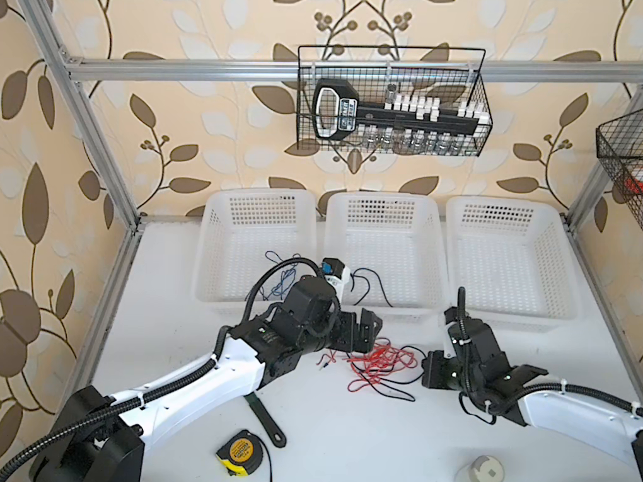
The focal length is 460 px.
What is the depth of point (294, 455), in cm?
85.4
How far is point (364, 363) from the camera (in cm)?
94.1
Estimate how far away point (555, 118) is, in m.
1.03
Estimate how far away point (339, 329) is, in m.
0.73
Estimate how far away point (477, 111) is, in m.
0.83
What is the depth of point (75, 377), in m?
1.00
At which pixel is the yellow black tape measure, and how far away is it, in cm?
(244, 452), 81.9 cm
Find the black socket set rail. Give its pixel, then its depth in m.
(339, 111), 0.854 m
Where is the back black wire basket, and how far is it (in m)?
(351, 98), 0.832 m
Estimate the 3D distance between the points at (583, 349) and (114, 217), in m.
1.15
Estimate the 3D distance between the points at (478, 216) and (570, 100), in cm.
31.4
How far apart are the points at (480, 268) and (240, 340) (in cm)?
72.8
